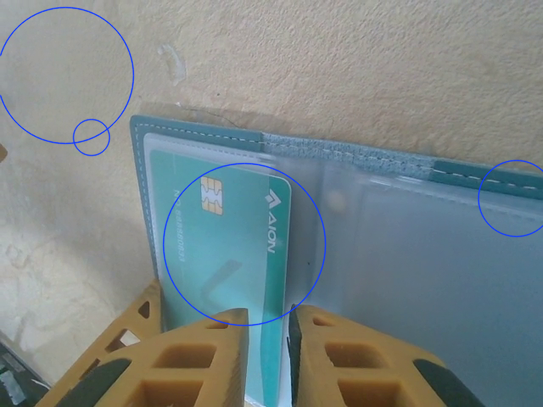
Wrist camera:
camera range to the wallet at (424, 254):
7.7 cm
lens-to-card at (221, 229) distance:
10.5 cm
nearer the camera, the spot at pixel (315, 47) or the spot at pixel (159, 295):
the spot at pixel (315, 47)
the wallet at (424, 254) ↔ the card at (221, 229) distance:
5.8 cm
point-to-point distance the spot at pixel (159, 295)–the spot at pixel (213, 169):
6.4 cm
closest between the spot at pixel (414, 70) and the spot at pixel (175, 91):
the spot at pixel (414, 70)
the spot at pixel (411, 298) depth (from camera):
8.2 cm
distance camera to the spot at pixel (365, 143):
8.1 cm
